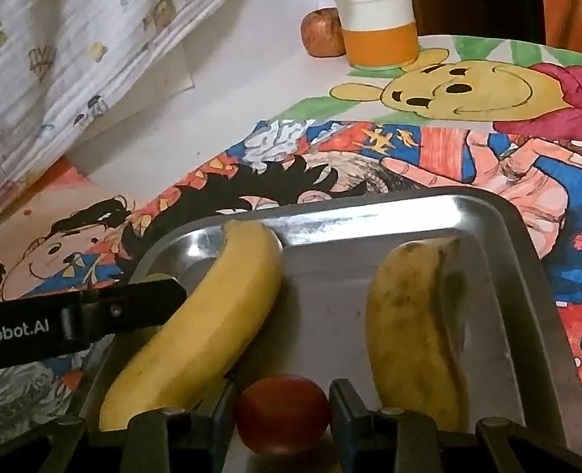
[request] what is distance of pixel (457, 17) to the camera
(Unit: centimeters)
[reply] 56.4 cm
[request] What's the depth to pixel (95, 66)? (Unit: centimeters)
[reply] 37.3 cm
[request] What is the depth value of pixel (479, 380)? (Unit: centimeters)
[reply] 16.2 cm
